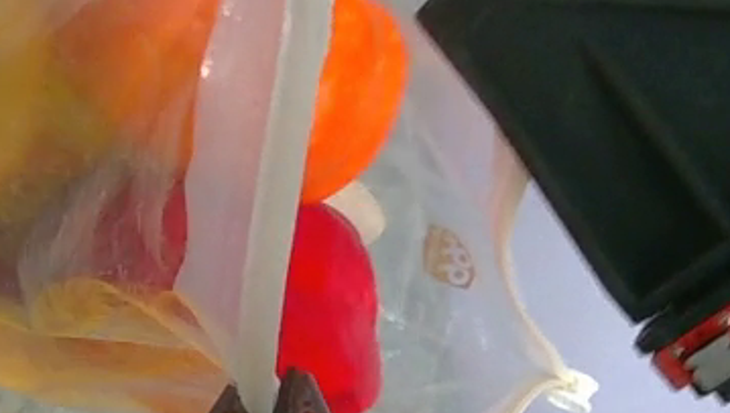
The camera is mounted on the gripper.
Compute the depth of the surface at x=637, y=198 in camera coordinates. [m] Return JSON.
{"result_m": 0.172}
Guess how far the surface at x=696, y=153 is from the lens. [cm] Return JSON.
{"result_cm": 16.6}
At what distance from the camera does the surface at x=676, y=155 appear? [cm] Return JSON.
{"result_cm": 16.5}
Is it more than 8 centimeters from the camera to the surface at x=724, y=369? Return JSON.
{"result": true}
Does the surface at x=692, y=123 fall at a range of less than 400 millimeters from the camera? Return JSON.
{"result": true}
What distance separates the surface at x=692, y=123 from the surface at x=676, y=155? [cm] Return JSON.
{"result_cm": 0.7}
